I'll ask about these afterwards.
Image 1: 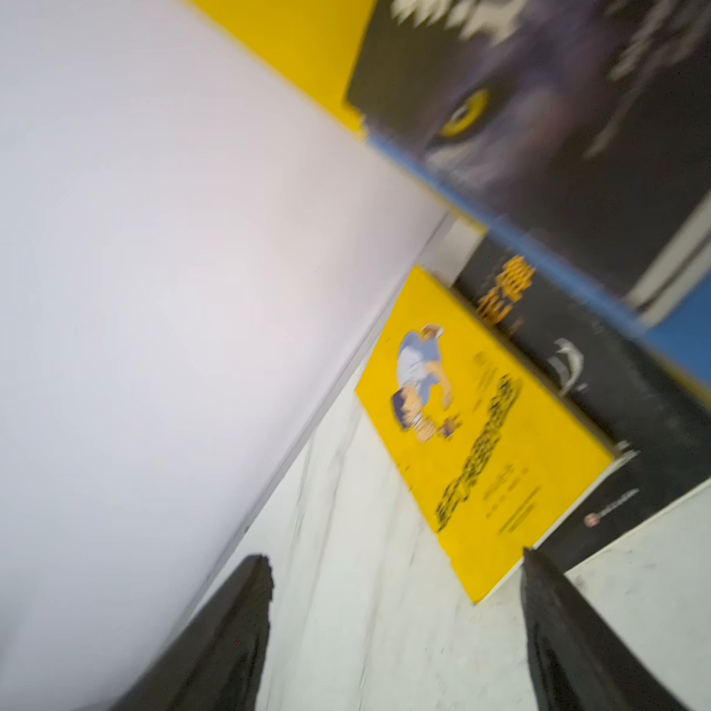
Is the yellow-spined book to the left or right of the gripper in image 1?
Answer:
right
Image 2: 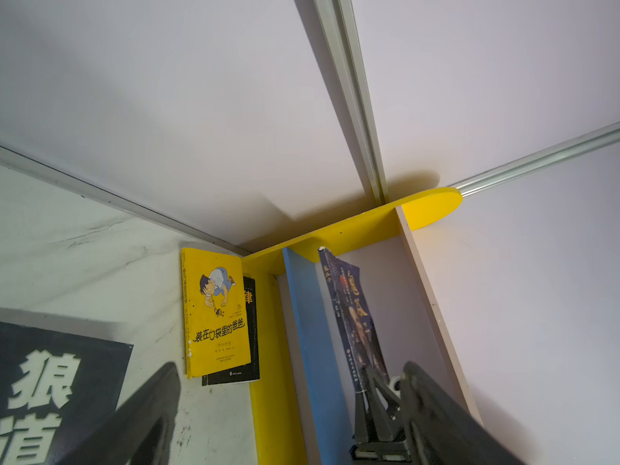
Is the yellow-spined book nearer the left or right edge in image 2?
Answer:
left
